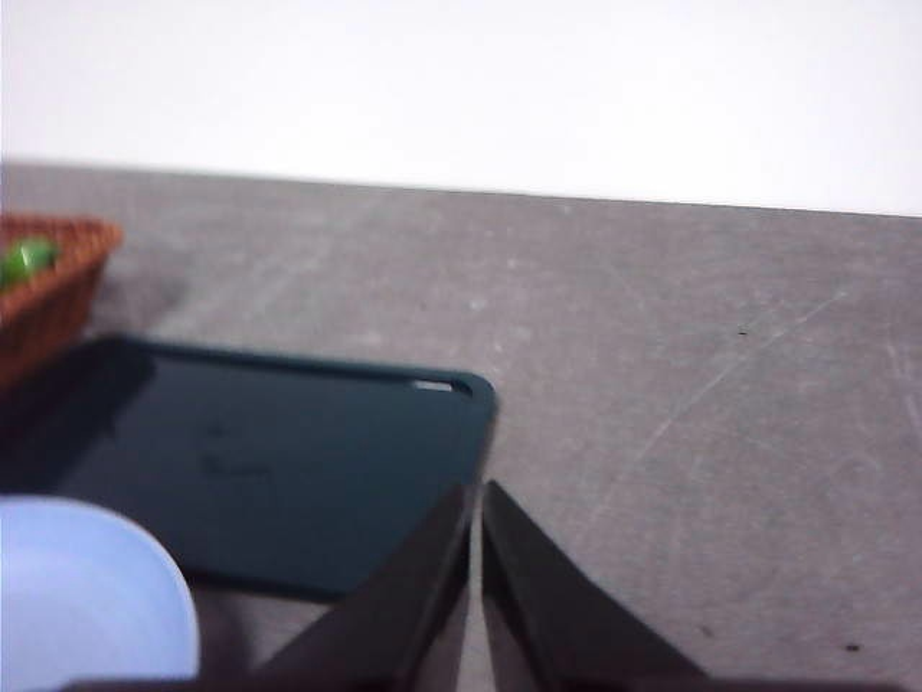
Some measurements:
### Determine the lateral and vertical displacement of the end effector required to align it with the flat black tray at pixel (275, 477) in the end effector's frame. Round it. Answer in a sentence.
The in-plane displacement from the gripper axis to the flat black tray at pixel (275, 477) amounts to 0.09 metres left and 0.10 metres down.

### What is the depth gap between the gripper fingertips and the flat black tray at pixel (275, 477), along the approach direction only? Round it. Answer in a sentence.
The gripper's remaining advance to be level with the flat black tray at pixel (275, 477) is 0.16 metres.

